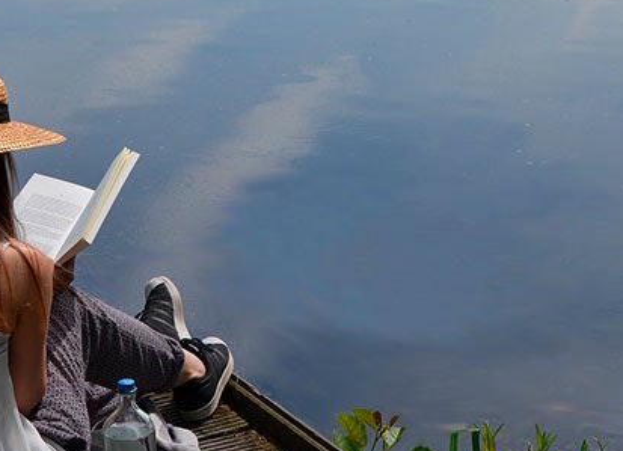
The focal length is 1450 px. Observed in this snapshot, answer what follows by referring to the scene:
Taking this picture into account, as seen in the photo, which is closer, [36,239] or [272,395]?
[36,239]

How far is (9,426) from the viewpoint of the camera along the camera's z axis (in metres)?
2.24

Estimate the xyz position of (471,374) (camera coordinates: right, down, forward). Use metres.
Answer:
(0.49, 0.46, 4.47)

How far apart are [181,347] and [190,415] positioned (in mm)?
157

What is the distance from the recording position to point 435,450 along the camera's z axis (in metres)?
4.02

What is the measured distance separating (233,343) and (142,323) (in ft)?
5.06

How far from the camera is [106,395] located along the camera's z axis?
112 inches

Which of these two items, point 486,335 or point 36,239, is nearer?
point 36,239

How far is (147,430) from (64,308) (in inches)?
11.3

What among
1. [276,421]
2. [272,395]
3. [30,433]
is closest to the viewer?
[30,433]

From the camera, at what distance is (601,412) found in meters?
4.24

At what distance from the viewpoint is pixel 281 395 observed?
424 cm

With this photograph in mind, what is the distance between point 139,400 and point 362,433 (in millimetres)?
595

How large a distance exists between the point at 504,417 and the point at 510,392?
16 centimetres

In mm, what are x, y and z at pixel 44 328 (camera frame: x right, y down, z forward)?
(-408, 157, 2208)

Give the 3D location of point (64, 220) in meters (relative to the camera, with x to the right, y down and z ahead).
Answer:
(-0.45, -0.01, 2.63)

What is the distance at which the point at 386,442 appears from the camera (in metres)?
3.34

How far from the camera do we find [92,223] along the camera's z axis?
2.52m

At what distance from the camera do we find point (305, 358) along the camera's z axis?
450cm

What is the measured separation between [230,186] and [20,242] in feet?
11.5

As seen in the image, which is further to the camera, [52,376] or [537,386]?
[537,386]

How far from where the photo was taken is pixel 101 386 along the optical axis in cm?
286

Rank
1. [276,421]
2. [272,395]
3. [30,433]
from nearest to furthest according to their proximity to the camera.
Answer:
1. [30,433]
2. [276,421]
3. [272,395]
